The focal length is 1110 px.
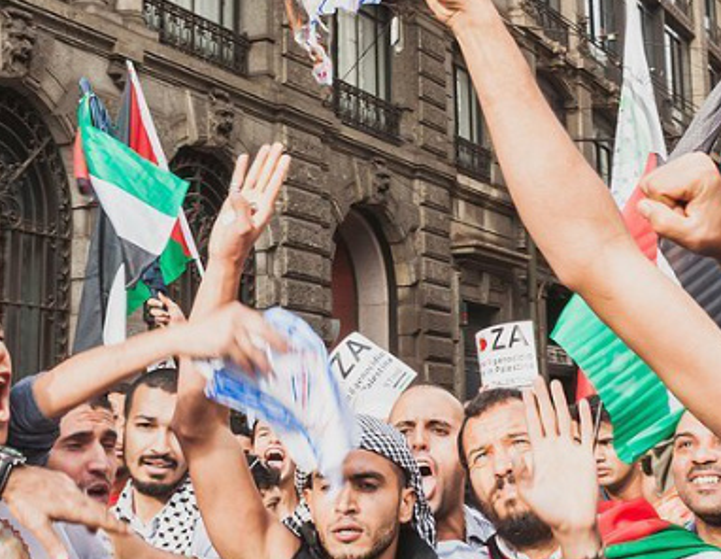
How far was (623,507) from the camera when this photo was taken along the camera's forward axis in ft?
11.2

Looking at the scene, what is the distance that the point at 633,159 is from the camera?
7.57 meters

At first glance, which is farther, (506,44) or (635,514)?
(635,514)

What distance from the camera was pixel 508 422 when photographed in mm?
4057

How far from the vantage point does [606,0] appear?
951 inches

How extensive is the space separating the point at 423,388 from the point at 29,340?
20.8ft

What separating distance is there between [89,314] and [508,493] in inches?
176

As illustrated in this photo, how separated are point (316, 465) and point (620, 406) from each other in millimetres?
2025

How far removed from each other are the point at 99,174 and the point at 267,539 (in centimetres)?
410

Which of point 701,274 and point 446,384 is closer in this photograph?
point 701,274

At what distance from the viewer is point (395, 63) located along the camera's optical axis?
16.2m

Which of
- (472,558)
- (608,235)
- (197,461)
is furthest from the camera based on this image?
(472,558)

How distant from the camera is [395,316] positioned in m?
15.9

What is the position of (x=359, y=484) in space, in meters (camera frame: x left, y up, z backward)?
(0.00, -0.57, -3.16)

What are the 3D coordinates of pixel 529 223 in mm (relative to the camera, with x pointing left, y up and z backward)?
(-320, 105, -2082)

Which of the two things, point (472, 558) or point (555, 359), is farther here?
point (555, 359)

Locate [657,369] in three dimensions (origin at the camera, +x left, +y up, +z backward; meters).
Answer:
(-0.53, -0.16, -1.96)

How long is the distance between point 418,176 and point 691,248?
14.4 meters

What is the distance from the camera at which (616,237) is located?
2000mm

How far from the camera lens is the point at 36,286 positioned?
35.0 ft

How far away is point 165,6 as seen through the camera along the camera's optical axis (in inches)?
488

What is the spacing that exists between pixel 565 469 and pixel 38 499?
1136 millimetres

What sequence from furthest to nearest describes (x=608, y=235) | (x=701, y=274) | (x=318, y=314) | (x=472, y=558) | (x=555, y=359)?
(x=555, y=359) > (x=318, y=314) > (x=701, y=274) > (x=472, y=558) > (x=608, y=235)
